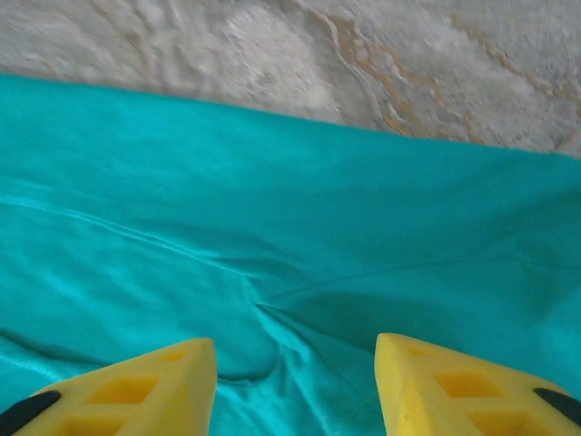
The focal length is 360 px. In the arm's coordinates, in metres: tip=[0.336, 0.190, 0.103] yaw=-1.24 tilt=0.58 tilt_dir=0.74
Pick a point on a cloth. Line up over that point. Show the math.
Cloth: at (272, 200)
Going straight down, the gripper lands at: (334, 306)
Error right in the picture ≈ -0.028 m
Error up in the picture ≈ 0.051 m
Picture right, in the arm's axes = (cos(yaw), sin(yaw)) = (cos(-1.24), sin(-1.24)) = (0.325, -0.946)
Picture up, in the arm's axes = (-sin(yaw), cos(yaw)) = (0.946, 0.325)
Move = error right * picture right + error up * picture up = -0.028 * (0.325, -0.946) + 0.051 * (0.946, 0.325) = (0.039, 0.043) m
New position = tip + move = (0.336, 0.190) + (0.039, 0.043) = (0.375, 0.233) m
Distance to move = sqrt(0.039^2 + 0.043^2) = 0.058 m
Lined up already (within 0.02 m)? 0.058 >= 0.02, so no
